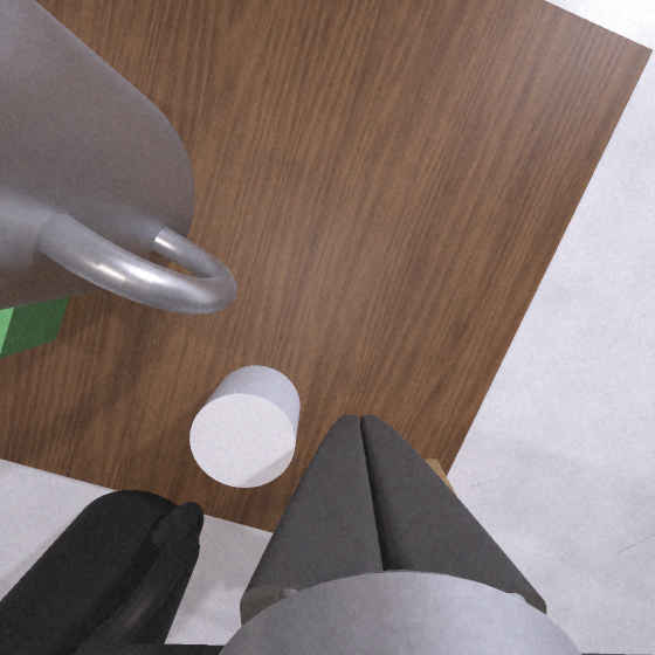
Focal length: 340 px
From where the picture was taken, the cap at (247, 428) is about 13.2 cm away.
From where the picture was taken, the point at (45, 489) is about 17.5 cm away.
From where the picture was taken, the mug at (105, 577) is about 13.1 cm away.
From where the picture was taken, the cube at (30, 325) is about 13.6 cm away.
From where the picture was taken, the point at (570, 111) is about 13.8 cm away.
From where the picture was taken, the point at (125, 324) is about 15.4 cm away.
